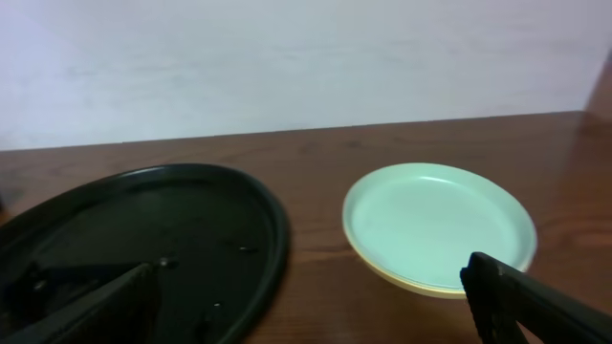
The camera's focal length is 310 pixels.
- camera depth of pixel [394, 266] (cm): 30.0
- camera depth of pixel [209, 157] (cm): 54.5
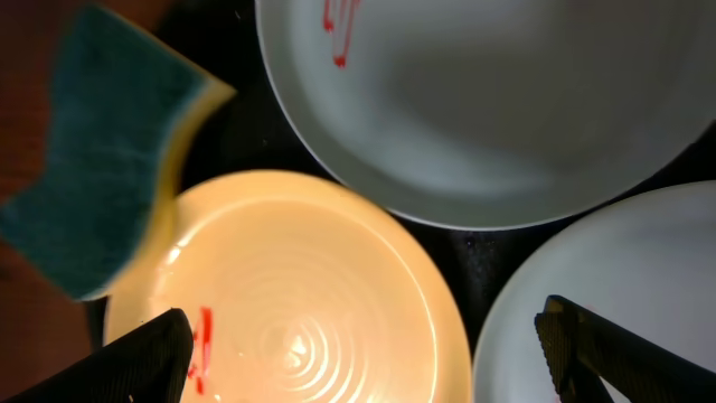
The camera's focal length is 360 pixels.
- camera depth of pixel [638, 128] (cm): 13.8
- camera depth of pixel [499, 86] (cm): 15.3
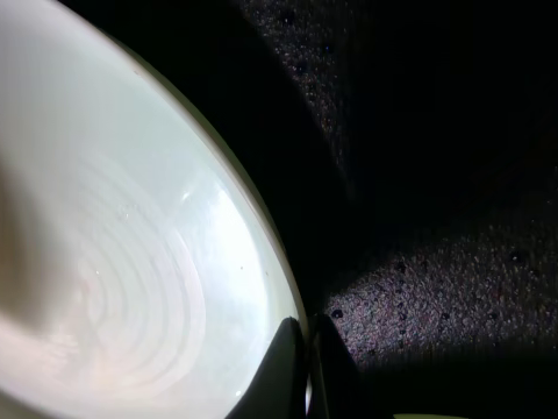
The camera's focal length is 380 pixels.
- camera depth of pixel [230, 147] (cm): 9.3
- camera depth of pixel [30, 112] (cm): 10.4
